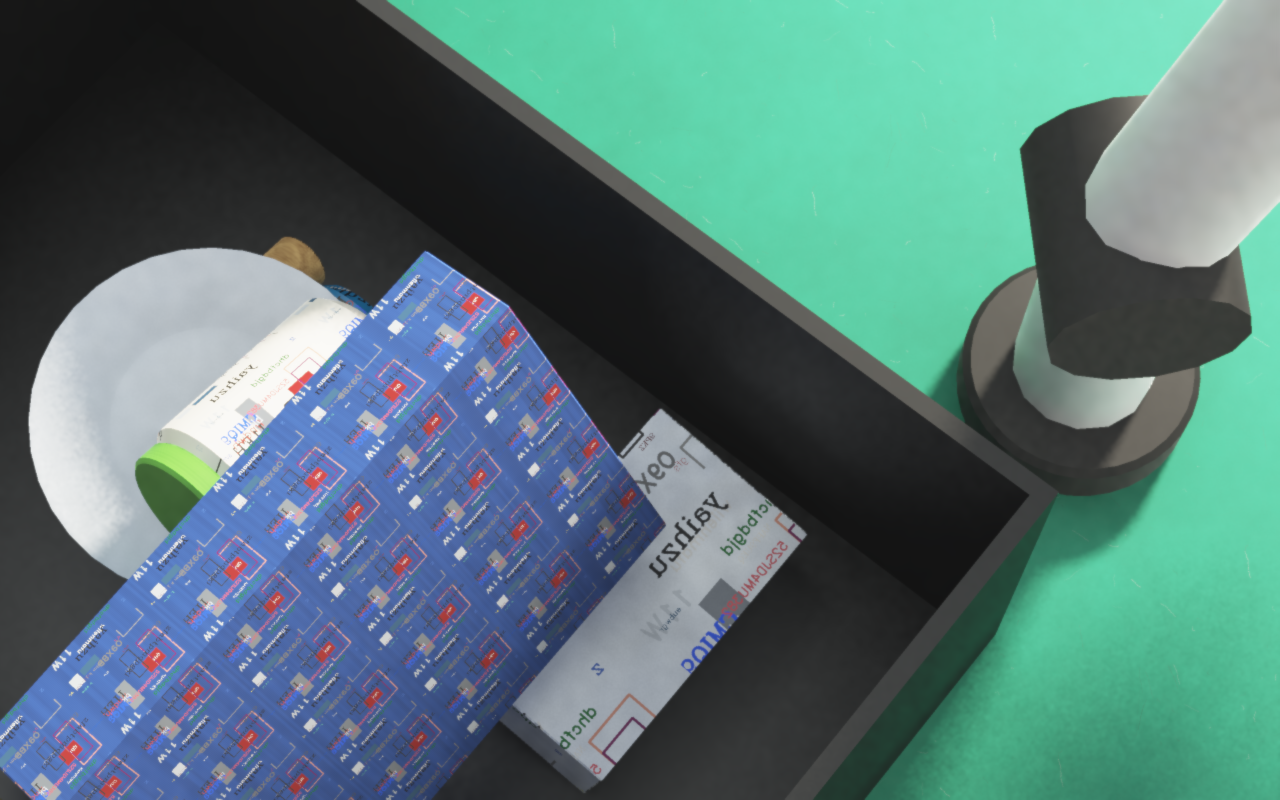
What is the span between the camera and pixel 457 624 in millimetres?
1221

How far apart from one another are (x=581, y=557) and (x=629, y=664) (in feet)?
0.276

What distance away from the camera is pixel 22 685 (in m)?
1.385

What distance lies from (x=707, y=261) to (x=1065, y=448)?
266 mm

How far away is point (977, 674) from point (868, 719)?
0.813 feet

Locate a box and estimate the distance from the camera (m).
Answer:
[655, 606], 1.334 m

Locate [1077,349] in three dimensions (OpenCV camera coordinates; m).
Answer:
(0.207, -0.024, 1.262)

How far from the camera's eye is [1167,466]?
1.437m

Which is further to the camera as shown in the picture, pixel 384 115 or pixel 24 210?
pixel 24 210

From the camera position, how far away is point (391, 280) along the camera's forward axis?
147.2 centimetres

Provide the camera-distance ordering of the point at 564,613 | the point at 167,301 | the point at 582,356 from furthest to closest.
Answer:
the point at 582,356
the point at 167,301
the point at 564,613

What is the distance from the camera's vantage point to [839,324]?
1467 mm

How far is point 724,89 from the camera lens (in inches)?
59.86

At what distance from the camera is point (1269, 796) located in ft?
4.493

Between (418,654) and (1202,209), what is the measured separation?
403mm

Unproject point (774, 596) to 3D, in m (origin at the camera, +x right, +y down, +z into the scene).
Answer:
(0.071, 0.104, 1.405)

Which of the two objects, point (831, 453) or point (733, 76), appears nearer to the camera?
point (831, 453)

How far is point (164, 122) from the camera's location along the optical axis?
59.35 inches
